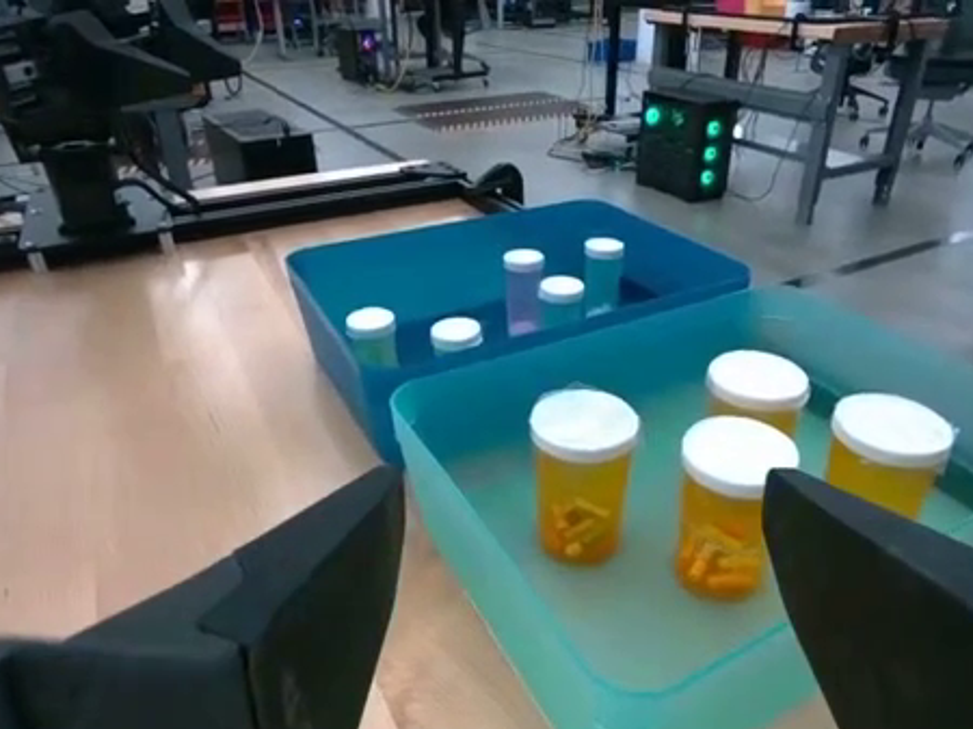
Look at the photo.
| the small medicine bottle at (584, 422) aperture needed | 1.5 in |
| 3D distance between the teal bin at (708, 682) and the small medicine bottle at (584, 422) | 4.8 in |
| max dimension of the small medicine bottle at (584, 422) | 3.1 in |
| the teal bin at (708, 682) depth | 7.6 in |
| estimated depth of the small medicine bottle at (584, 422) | 11.5 in |
